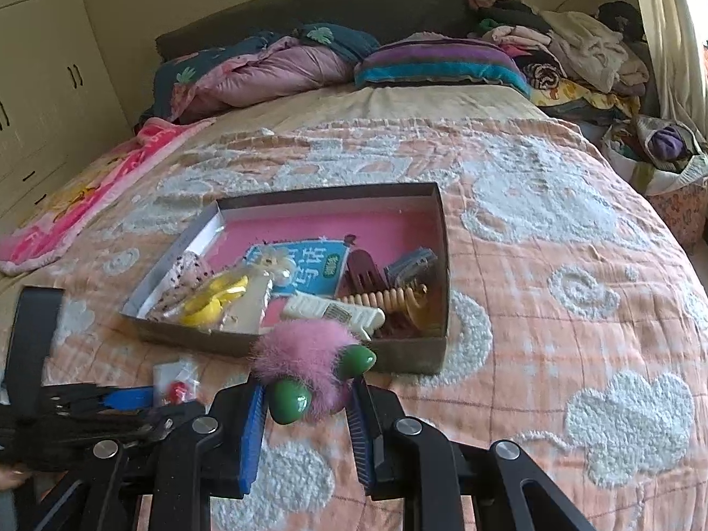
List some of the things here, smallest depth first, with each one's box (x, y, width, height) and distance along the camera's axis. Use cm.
wooden massage roller: [338, 284, 92, 46]; 24.1 cm
yellow hair claw clip: [180, 273, 68, 54]; 26.1 cm
blue packet: [244, 239, 105, 59]; 33.8 cm
cardboard box: [121, 183, 328, 191]; 36.9 cm
purple striped pillow: [355, 33, 176, 65]; 89.7 cm
pink blanket: [180, 45, 174, 77]; 113.4 cm

